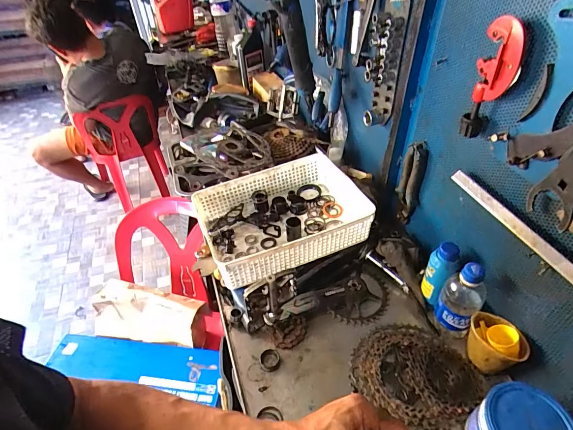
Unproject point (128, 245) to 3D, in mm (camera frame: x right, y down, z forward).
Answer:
(-512, 98, 1130)

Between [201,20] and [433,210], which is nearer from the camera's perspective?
[433,210]

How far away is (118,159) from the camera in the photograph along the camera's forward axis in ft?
6.275

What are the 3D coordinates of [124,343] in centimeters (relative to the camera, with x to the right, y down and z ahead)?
(-48.0, 38.0, 102.9)

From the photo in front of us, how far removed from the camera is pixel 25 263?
191.1 cm

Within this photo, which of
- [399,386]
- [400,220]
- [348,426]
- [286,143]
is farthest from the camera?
[286,143]

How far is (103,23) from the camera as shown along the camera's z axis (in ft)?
7.236

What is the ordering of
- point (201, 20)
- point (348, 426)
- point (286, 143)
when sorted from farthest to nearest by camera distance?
1. point (201, 20)
2. point (286, 143)
3. point (348, 426)

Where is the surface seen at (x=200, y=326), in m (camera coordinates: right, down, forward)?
(-0.264, 0.346, 1.075)

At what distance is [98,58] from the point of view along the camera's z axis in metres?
1.447

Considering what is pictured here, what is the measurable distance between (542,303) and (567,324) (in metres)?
0.036

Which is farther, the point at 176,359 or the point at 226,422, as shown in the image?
the point at 176,359

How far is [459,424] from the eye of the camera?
515 mm

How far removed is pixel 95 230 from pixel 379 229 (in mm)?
1791

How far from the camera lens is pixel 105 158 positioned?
1876mm

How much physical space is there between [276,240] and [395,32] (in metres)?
0.451

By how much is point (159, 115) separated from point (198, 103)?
57.97 inches

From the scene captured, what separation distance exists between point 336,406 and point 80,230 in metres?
2.066

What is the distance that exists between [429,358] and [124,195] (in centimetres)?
203.1

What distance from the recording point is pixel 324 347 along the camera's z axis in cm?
62.0

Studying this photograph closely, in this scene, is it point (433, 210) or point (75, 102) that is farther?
point (75, 102)

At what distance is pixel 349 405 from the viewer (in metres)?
0.346

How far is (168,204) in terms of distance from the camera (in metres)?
1.045
